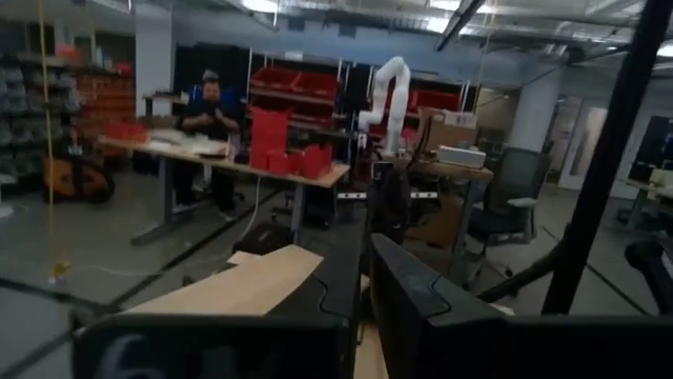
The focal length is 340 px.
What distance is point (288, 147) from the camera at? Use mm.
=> 2515 mm
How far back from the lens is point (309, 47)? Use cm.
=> 483.3 cm
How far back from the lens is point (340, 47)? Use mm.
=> 4827 mm
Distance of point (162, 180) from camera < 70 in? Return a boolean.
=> false
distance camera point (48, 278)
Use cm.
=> 209.6 cm
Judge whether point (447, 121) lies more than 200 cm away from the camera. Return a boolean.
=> true
